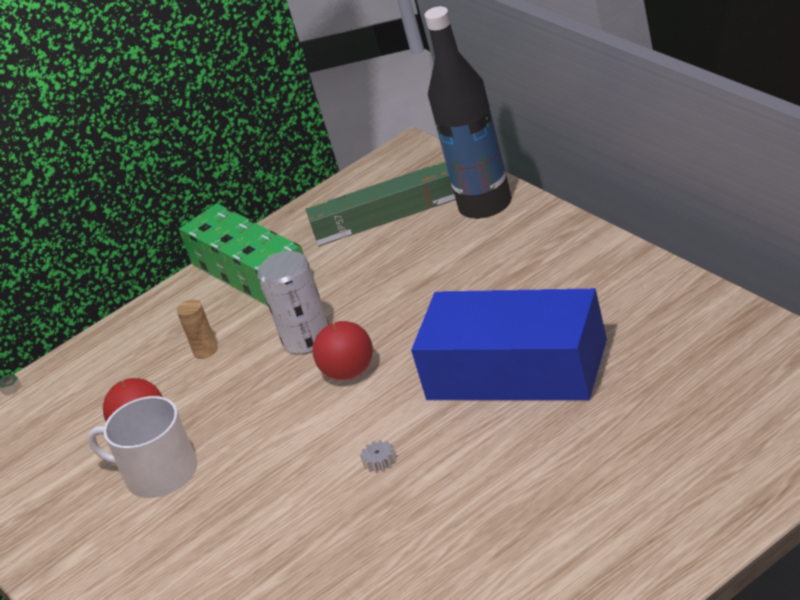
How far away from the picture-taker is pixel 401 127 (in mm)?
3727

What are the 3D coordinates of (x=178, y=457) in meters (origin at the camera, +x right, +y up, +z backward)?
(-0.264, -0.188, -2.238)

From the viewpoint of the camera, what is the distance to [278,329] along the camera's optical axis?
2.398 m

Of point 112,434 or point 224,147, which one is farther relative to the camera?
point 224,147

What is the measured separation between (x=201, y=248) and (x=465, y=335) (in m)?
0.507

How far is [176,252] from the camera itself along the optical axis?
9.792ft

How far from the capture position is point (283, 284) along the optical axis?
92.05 inches

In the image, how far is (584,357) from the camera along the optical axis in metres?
2.184

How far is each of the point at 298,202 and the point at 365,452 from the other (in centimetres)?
59.9

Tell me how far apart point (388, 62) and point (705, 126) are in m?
1.713

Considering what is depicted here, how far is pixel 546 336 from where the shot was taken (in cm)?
218.6

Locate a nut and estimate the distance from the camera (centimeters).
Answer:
[9, 384], 248.6 centimeters

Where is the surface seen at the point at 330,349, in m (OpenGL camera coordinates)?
(-0.085, -0.061, -2.302)

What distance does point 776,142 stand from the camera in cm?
220.8

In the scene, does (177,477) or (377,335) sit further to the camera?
(377,335)

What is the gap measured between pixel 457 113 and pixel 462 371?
40.0 centimetres

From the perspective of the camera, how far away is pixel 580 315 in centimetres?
220.2

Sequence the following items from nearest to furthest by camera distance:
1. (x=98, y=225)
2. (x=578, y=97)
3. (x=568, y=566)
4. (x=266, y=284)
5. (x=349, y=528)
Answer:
(x=568, y=566) < (x=349, y=528) < (x=266, y=284) < (x=578, y=97) < (x=98, y=225)

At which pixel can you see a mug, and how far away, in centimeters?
[148, 447], 220.7 centimeters
